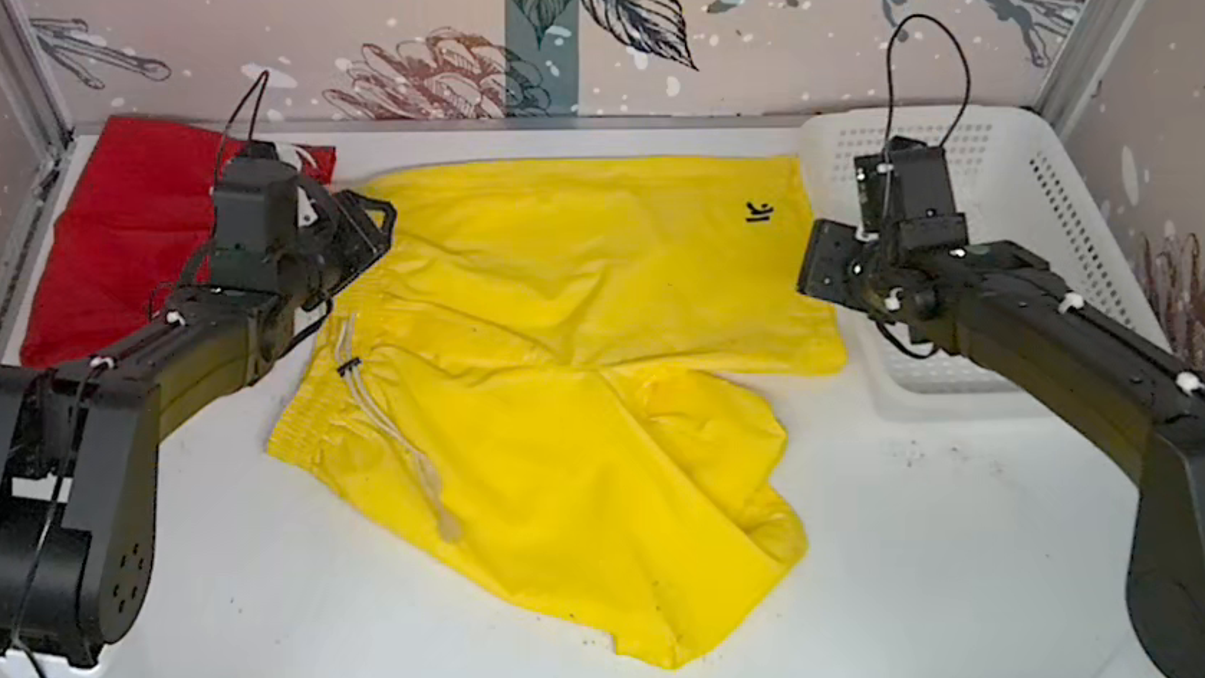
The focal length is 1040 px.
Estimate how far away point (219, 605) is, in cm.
87.5
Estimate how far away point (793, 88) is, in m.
1.274
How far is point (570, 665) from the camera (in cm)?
84.0
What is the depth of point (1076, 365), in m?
0.578
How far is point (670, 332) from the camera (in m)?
1.036
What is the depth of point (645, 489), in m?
0.915
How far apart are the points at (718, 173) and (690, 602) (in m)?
0.510
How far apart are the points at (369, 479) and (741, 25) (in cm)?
67.1
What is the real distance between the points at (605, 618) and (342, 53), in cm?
70.0
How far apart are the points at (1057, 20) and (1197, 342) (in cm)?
39.0
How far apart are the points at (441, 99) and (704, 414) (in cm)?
51.7
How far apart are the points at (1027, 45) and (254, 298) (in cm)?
96.3
